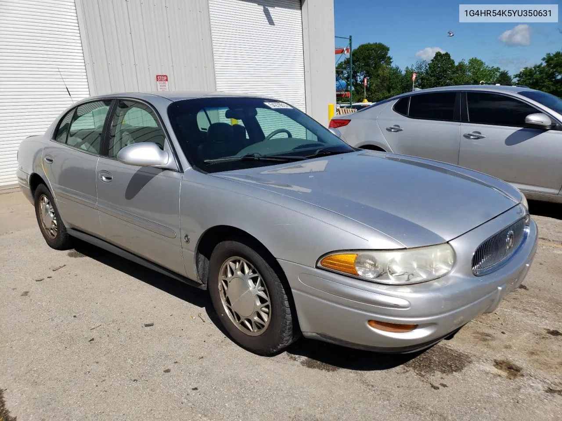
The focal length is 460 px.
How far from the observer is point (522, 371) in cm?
251

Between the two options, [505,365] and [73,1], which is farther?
[73,1]

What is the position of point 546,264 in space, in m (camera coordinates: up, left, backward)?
(-0.47, -2.33, -4.03)

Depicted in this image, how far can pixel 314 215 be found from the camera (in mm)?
2303

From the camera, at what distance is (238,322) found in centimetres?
284

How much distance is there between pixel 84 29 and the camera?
949 cm

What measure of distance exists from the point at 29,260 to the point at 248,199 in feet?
10.6

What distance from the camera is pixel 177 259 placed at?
3.09 m

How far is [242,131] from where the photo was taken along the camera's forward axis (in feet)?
11.4

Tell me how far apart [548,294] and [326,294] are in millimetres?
2171

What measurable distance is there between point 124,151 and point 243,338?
4.66ft

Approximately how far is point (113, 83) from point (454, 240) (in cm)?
949

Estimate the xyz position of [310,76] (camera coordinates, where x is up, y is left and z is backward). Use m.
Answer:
(4.33, -0.94, -14.86)

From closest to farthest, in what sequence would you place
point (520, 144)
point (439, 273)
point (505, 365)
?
point (439, 273) < point (505, 365) < point (520, 144)

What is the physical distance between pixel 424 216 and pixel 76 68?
930 cm

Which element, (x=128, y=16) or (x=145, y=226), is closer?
(x=145, y=226)

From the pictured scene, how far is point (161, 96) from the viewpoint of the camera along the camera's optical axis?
358cm

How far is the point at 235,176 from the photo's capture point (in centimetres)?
284

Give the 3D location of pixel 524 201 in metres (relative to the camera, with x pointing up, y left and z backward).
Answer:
(0.06, -1.61, -3.04)

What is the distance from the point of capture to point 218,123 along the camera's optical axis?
11.2ft

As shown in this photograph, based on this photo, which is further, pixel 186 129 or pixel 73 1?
pixel 73 1

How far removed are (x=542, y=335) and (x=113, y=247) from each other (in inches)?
125

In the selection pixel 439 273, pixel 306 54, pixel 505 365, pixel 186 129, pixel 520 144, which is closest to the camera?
pixel 439 273
